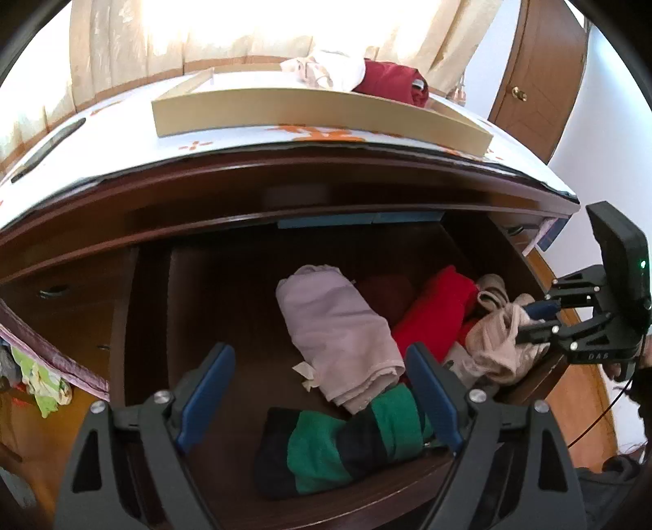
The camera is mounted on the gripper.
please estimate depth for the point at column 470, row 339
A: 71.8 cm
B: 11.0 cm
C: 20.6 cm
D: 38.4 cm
C

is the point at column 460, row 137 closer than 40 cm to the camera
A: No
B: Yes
B

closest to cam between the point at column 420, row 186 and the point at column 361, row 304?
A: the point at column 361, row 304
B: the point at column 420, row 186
B

